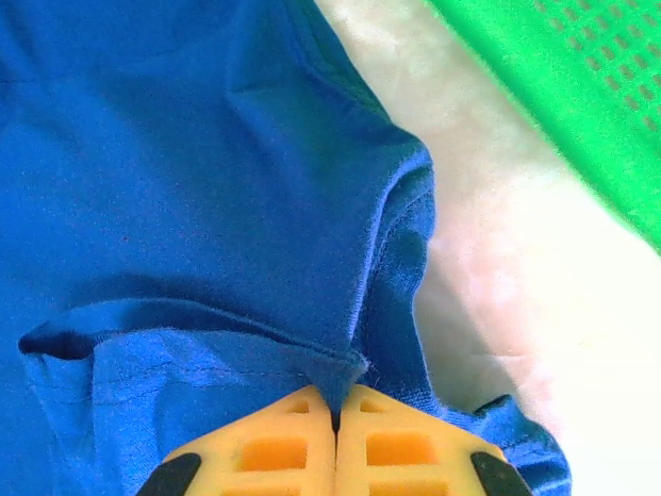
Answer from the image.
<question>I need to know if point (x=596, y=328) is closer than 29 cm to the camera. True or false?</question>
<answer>True.</answer>
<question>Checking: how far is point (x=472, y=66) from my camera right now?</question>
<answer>19.6 cm.</answer>
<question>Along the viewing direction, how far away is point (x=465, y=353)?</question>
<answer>19.1 cm.</answer>
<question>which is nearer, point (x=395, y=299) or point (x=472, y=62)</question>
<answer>Point (x=395, y=299).</answer>
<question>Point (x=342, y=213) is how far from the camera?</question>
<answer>18.1 cm.</answer>
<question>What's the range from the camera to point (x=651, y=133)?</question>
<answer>16.6 cm.</answer>
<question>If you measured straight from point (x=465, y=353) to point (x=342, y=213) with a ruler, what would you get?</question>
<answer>8.6 cm.</answer>
